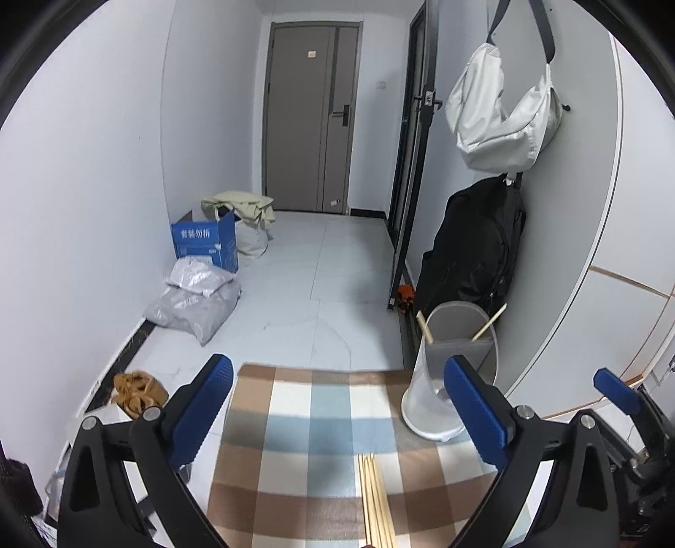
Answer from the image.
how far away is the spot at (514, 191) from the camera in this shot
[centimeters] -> Approx. 43.1 cm
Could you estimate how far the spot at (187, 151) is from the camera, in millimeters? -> Approx. 1075 mm
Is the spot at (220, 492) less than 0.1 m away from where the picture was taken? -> No
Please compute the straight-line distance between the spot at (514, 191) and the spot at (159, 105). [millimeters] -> Approx. 1329 mm
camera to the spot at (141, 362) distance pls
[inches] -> Approx. 31.3 in
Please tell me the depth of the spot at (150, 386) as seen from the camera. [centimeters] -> Approx. 63.3 cm
